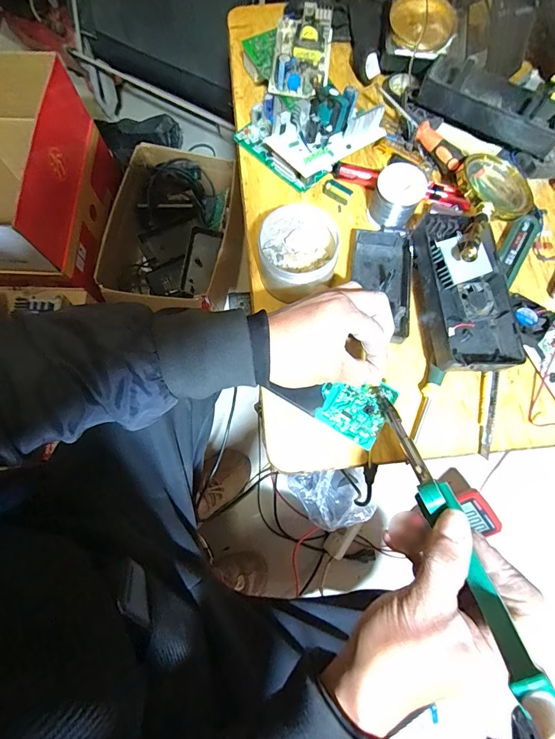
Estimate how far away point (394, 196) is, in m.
0.41
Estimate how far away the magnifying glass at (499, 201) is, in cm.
41.4
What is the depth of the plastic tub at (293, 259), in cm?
40.9
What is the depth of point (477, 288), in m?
0.39
